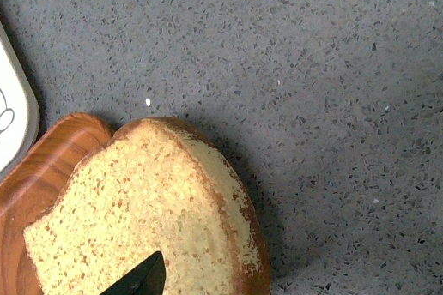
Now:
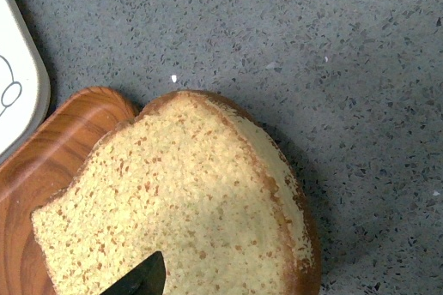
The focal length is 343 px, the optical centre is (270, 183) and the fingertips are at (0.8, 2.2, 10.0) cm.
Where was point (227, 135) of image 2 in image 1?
[182, 157]
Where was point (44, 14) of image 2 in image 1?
[32, 46]
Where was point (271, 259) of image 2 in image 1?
[221, 265]
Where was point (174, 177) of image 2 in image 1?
[141, 194]
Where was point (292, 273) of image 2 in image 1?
[238, 276]
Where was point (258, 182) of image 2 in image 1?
[209, 197]
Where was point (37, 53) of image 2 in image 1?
[27, 83]
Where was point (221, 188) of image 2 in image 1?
[179, 203]
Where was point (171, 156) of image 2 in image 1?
[138, 176]
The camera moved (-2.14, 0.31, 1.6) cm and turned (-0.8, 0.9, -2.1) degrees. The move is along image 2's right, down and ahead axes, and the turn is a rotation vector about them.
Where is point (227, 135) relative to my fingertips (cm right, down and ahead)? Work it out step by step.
Match in image 1: (182, 157)
Lens distortion: small
With the camera's turn undone = (182, 157) rotated by (0.8, -0.9, 2.1) degrees = (177, 149)
Parallax in x = 177 - 227 = -50 px
Pixels from centre = 177 - 270 = -93 px
Depth = (focal length * move right - pixels from centre * move ahead) / parallax = (343 * (-2.14) - (-93) * 1.6) / (-50) = (-734.02 - (-148.8)) / (-50) = -585.22 / (-50) = 11.7 cm
Right of the camera = (x - centre x) * depth / focal length = (227 - 270) * 11.7 / 343 = -1.5 cm
Down from the camera = (y - centre y) * depth / focal length = (135 - 183) * 11.7 / 343 = -1.6 cm
Offset = (right, down, depth) - fingertips = (-1.5, -1.6, 11.7) - (0.8, 2.2, 10.0) = (-2.3, -3.8, 1.7) cm
Would closing now pinch that exact spot? no
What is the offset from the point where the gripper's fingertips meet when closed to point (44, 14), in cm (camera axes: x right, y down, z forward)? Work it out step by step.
Match in image 1: (32, 46)
Lens distortion: small
With the camera's turn undone = (32, 46) rotated by (0.8, -0.9, 2.1) degrees = (28, 30)
Parallax in x = 28 - 44 = -16 px
Pixels from centre = 28 - 270 = -242 px
Depth = (focal length * move right - pixels from centre * move ahead) / parallax = (343 * (-2.14) - (-242) * 1.6) / (-16) = (-734.02 - (-387.2)) / (-16) = -346.82 / (-16) = 21.7 cm
Right of the camera ≈ -14.5 cm
Down from the camera ≈ -10.9 cm
Offset = (right, down, depth) - fingertips = (-14.5, -10.9, 21.7) - (0.8, 2.2, 10.0) = (-15.3, -13.1, 11.7) cm
Would closing now pinch that exact spot? no
